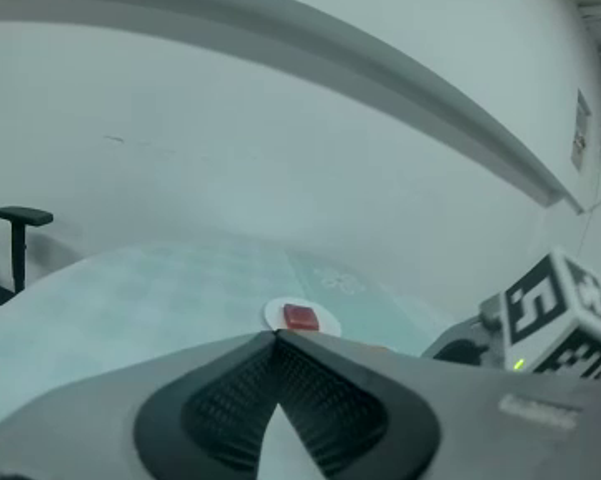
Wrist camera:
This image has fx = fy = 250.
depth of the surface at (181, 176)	71.0 centimeters
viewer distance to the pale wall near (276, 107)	73.6 centimeters
